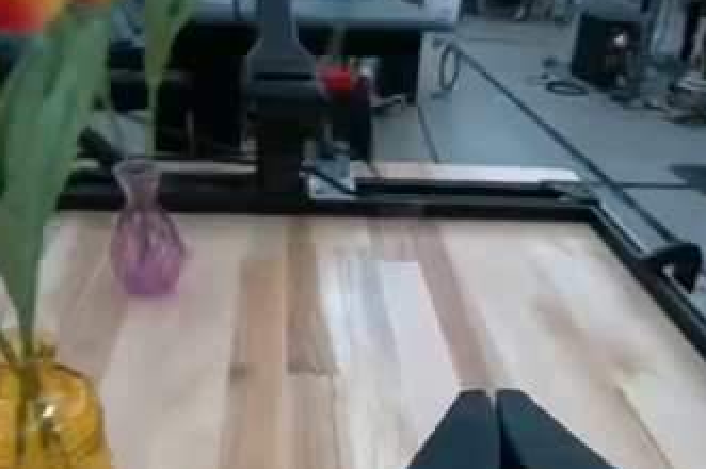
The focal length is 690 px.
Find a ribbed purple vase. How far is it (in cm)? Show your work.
Location: (146, 246)
Edge pixels: (148, 160), (148, 295)
Apparent span = 295 - 160 = 135 px
Physical span ≈ 11.2 cm
Distance from the camera = focal length * physical span / apparent span = 690 * 11.2 / 135 = 57.2 cm
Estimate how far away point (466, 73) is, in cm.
516.6
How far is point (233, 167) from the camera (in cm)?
83.1
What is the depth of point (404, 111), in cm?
416.0
